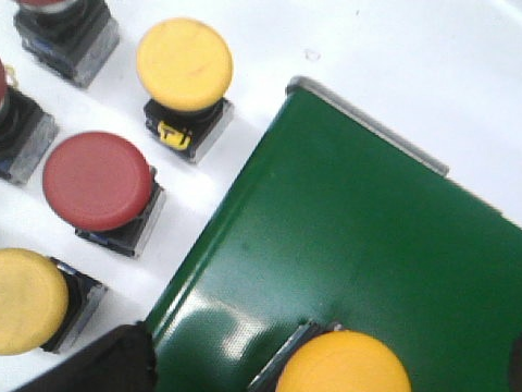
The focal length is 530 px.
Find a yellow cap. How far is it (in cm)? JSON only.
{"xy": [184, 57], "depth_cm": 21.6}
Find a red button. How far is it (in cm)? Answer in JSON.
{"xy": [97, 176], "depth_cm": 20.1}
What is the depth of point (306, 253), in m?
0.222
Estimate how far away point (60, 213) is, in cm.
19.9
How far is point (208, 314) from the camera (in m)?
0.209
